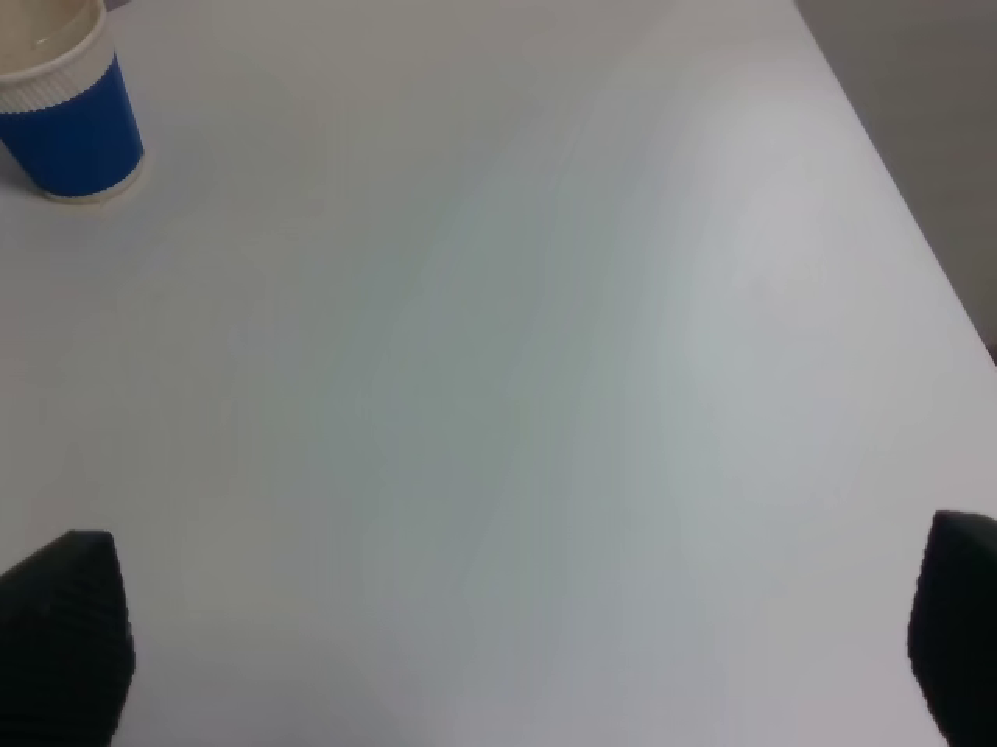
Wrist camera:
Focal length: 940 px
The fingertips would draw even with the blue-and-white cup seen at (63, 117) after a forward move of 34 centimetres.
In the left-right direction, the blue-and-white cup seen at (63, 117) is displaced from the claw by 20 centimetres left.
